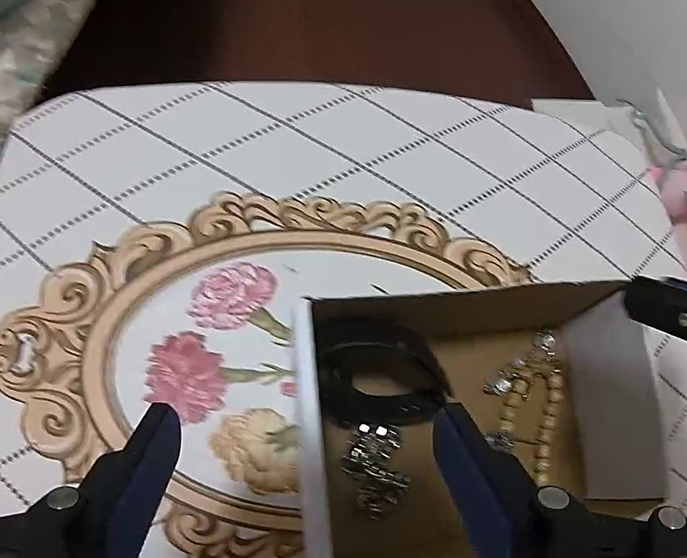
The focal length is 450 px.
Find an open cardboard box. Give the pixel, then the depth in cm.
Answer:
(618, 379), 20.8 cm

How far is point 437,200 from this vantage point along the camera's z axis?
28.5cm

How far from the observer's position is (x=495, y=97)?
1009 millimetres

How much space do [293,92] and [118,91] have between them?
133mm

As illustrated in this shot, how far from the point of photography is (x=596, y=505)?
0.667ft

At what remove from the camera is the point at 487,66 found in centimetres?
105.8

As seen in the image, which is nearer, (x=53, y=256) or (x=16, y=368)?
(x=16, y=368)

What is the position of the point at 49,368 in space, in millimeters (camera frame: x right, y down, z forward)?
(-160, 49, 201)

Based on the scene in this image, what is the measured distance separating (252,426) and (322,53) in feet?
3.194

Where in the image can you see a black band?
[372, 371]

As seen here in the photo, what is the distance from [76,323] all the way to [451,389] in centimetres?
20.6

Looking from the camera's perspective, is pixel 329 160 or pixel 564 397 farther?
pixel 329 160

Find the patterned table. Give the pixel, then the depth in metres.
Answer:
(300,162), 0.278 metres

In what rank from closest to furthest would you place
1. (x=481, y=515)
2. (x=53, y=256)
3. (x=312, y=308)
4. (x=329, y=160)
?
(x=481, y=515) < (x=312, y=308) < (x=53, y=256) < (x=329, y=160)

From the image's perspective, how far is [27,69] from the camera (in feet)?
0.963

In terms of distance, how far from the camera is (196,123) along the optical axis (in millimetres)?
278

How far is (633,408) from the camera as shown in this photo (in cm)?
19.4

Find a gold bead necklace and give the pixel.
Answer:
[546,415]

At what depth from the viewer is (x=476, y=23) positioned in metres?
1.143

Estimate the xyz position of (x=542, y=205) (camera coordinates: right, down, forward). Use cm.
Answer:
(14.8, -5.4, 30.1)

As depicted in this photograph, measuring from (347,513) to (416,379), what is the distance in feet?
0.262

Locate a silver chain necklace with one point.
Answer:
(376, 462)
